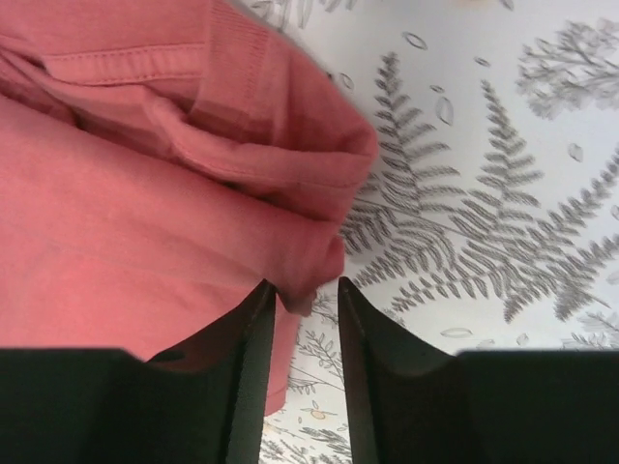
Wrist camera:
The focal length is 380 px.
**Between the point at x=27, y=303 and the point at x=93, y=236, what's closest to the camera?**
point at x=93, y=236

**Check whether the point at x=294, y=360 lies at a greater depth than the point at x=204, y=243. Yes or no?**
Yes

**Which is at a greater distance from the camera, the point at x=352, y=164 or the point at x=546, y=316?**
point at x=546, y=316

